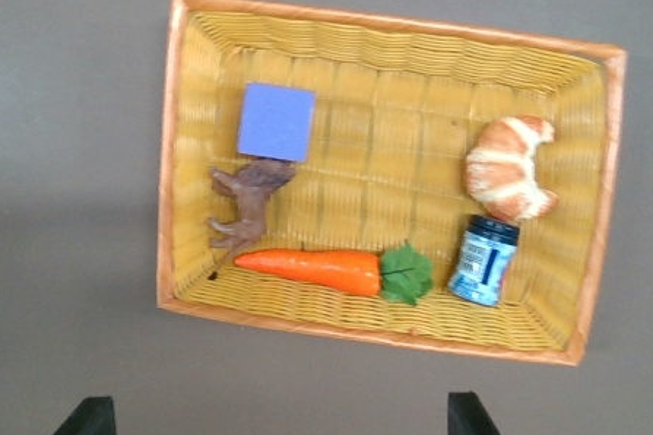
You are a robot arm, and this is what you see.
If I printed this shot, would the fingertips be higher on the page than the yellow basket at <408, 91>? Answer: No
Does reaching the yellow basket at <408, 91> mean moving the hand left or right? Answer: Right
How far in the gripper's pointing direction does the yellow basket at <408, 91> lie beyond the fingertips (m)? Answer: 0.397m
